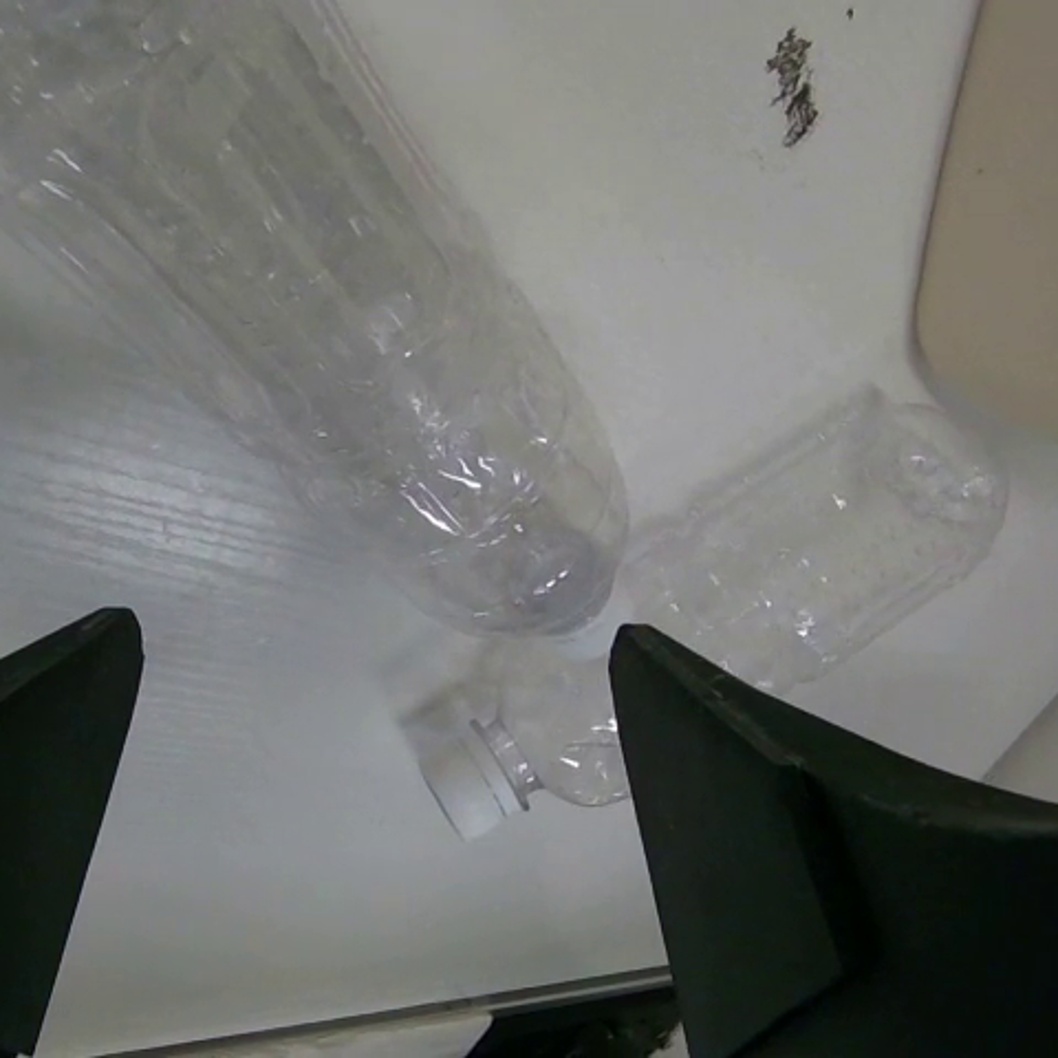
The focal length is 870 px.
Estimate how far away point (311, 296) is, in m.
0.20
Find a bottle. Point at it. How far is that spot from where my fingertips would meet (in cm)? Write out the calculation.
Where the fingertips would meet: pixel (370, 634), depth ≈ 14.9 cm
Bottle: pixel (270, 241), depth ≈ 18.4 cm
Ahead = object depth − fingertip depth = 18.4 − 14.9 = 3.5 cm
Right of the fingertips ≈ -2.3 cm
Down from the fingertips ≈ -8.0 cm
Total distance = √(ahead² + right² + down²) = √(3.5² + (-2.3)² + (-8.0)²) = 9.0 cm
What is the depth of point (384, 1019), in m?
0.40
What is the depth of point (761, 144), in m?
0.23
